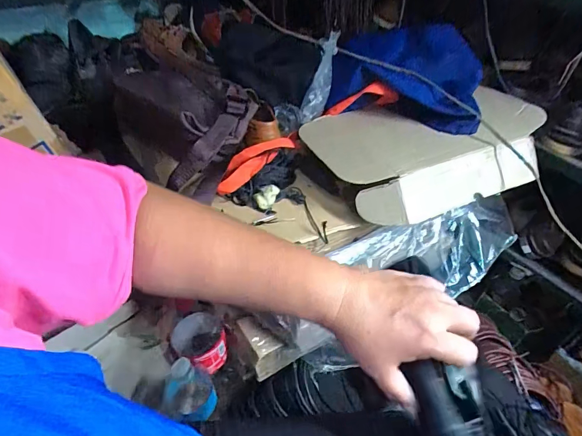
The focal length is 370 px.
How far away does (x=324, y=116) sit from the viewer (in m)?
0.629

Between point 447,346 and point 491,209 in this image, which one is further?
point 491,209

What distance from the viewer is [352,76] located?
610 mm

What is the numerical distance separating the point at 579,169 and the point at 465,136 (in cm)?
24.4

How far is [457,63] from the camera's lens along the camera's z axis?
64.7 cm

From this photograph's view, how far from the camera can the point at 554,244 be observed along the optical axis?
754 millimetres

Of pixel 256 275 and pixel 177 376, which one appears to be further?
pixel 177 376

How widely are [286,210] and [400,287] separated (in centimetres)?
26.8

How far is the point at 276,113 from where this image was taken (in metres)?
0.658

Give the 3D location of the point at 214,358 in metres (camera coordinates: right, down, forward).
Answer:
(-0.140, 0.258, 0.683)

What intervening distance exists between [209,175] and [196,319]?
281 mm

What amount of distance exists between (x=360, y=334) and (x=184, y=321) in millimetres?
472

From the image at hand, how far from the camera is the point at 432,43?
2.167ft

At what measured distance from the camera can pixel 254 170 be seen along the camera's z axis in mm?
550

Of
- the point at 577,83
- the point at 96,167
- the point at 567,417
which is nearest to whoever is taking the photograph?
the point at 96,167

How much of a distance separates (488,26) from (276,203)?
507 millimetres

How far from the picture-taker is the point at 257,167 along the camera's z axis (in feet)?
1.825

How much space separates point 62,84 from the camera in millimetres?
823

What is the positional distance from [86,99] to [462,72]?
757mm

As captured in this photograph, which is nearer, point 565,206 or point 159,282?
point 159,282

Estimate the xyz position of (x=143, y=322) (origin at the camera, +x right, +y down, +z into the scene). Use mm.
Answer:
(-270, 192, 677)

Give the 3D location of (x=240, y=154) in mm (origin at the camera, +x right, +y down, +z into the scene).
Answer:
(-78, -97, 565)

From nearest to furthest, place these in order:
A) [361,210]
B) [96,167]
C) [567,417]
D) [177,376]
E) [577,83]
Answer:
[96,167], [361,210], [177,376], [577,83], [567,417]
